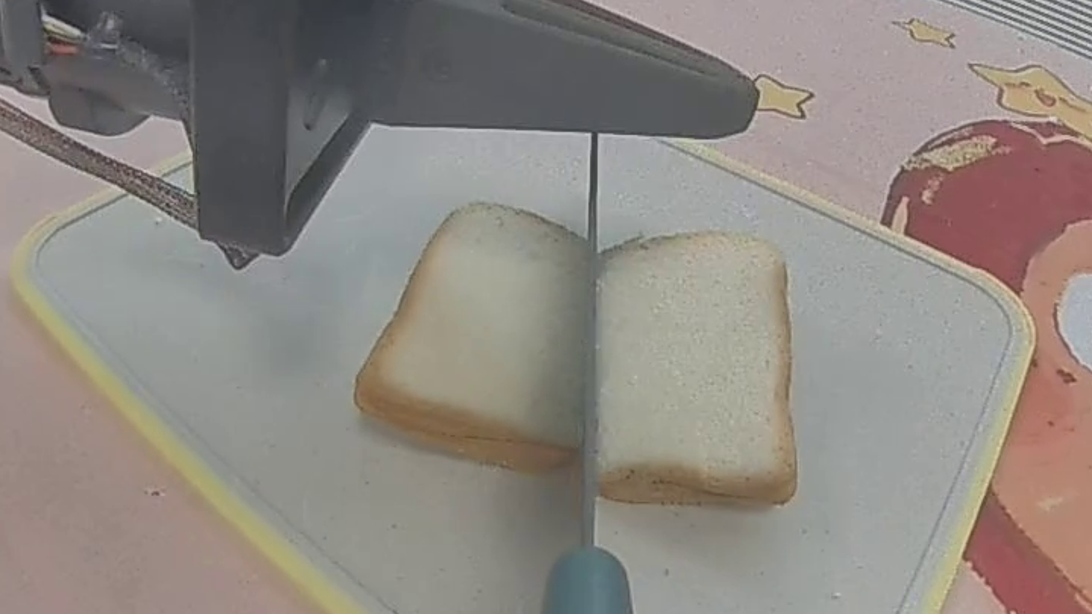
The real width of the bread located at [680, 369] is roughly 5 cm.
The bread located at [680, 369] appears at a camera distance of 18 cm.
